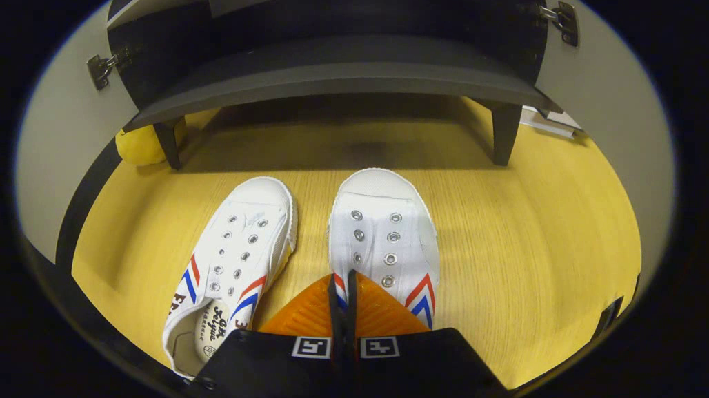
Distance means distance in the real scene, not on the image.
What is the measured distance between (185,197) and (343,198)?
0.214 m

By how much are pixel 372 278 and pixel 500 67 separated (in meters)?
0.278

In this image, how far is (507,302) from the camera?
14.2cm

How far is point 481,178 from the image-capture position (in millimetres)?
226

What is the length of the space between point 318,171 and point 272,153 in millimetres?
74

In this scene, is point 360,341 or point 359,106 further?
point 359,106

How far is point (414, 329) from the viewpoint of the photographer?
8.3cm

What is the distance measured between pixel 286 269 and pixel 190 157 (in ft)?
0.850

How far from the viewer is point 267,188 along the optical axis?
0.192 m

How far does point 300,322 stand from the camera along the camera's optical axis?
3.44 inches

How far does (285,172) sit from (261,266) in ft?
0.443

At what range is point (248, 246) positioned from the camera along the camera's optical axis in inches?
5.89

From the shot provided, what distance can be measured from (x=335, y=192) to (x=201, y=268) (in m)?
0.149

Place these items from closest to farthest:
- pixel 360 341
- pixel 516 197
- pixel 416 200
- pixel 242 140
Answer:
pixel 360 341 → pixel 416 200 → pixel 516 197 → pixel 242 140

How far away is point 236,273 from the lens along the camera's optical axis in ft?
0.442

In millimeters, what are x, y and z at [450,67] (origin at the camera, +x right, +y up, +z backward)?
(90, 134, -154)

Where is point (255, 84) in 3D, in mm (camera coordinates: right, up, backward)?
(-79, 104, -142)

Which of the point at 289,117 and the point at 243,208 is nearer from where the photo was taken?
the point at 243,208

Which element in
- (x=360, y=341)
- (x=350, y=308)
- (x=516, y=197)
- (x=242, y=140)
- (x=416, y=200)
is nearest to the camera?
(x=360, y=341)

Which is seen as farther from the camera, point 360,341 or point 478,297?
point 478,297

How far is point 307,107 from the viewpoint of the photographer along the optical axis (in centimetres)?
32.5

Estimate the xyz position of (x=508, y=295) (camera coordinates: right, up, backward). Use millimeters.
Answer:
(140, -101, -146)

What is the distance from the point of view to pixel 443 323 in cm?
14.1
